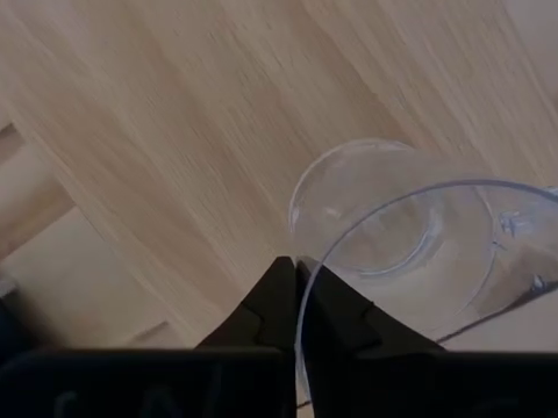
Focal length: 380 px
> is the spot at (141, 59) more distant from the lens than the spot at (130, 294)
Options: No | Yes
No
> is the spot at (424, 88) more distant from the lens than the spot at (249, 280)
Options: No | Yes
No
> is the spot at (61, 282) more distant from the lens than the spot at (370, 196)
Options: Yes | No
Yes
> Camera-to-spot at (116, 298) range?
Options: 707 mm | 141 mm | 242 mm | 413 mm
242 mm
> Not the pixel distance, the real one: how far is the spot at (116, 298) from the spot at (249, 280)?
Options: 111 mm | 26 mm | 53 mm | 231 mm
111 mm
